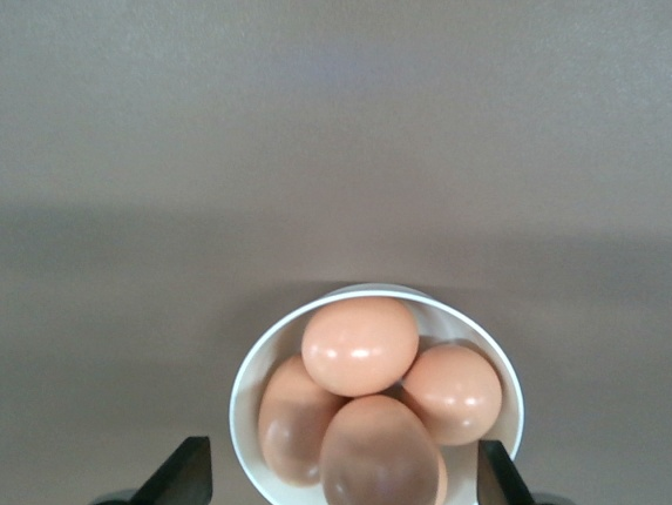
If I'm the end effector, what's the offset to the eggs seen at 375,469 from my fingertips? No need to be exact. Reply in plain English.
The move is 0.01 m right, 0.00 m down and 0.01 m back.
